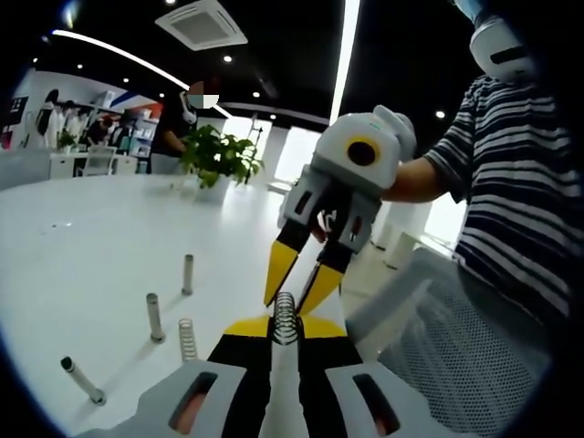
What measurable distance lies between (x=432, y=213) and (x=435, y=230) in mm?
415

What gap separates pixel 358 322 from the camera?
259 millimetres

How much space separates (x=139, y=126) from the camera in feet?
8.839

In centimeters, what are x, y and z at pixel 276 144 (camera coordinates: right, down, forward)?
(-31.5, -214.7, 480.3)

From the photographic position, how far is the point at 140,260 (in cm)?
24.4

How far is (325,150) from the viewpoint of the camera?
14.9 centimetres

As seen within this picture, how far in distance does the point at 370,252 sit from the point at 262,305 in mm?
4362

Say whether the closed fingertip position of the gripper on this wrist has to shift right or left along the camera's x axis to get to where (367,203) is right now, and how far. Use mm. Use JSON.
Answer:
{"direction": "right", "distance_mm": 69}

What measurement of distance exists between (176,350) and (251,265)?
0.782ft

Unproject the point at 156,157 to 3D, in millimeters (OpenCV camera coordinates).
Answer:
(-937, -484, 1073)

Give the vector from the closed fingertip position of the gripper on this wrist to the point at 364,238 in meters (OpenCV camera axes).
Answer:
(0.061, -0.048, 0.040)

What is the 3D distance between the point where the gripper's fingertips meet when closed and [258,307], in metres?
0.154

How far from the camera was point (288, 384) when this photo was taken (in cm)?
14.1

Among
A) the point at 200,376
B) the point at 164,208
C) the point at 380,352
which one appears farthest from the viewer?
the point at 164,208

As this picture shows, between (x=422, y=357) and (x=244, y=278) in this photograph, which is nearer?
(x=422, y=357)

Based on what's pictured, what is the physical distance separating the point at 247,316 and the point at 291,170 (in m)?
4.884

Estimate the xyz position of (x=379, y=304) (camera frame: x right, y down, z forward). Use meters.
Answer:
(0.134, 0.117, 0.249)

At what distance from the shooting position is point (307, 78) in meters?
2.936

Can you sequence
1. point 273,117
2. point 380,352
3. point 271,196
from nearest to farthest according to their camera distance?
point 380,352
point 271,196
point 273,117

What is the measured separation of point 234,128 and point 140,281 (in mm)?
5683

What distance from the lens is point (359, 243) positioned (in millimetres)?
153

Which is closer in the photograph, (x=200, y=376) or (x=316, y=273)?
(x=200, y=376)

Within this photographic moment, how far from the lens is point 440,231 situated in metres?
3.131

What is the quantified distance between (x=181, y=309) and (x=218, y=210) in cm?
53.4

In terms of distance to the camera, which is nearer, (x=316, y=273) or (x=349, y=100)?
(x=316, y=273)

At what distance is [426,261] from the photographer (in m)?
0.220

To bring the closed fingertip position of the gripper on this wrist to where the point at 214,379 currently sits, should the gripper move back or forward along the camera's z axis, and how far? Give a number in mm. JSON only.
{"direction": "back", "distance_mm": 69}
